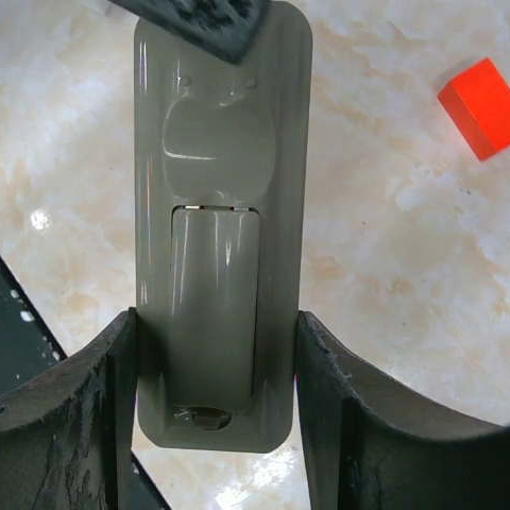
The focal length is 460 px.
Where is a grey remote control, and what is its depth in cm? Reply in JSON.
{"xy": [223, 158], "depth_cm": 11.9}
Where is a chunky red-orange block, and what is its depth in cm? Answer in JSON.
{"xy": [487, 106], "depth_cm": 25.8}
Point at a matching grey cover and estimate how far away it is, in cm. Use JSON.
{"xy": [214, 307], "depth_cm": 12.3}
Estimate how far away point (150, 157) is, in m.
0.12
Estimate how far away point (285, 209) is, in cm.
12.5
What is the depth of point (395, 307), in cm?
28.9
